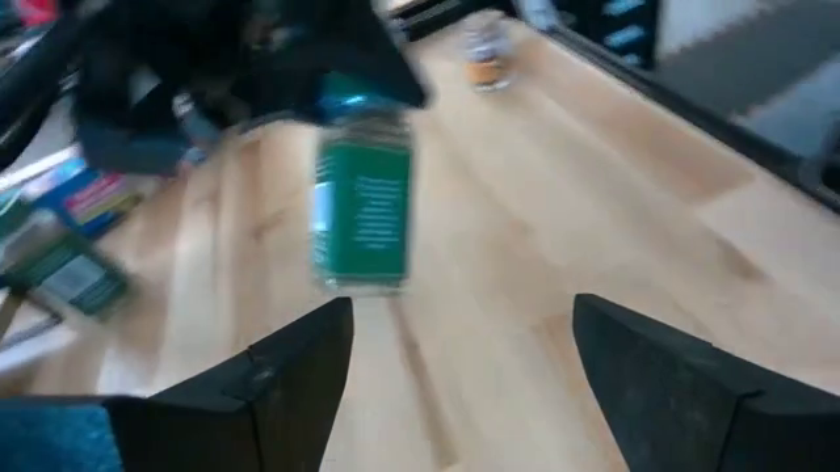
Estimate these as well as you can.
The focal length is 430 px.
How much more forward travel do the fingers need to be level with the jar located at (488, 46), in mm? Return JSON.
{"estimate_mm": 309}
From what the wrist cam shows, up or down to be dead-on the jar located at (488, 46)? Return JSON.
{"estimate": "up"}
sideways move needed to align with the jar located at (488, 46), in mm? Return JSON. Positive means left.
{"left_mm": -47}
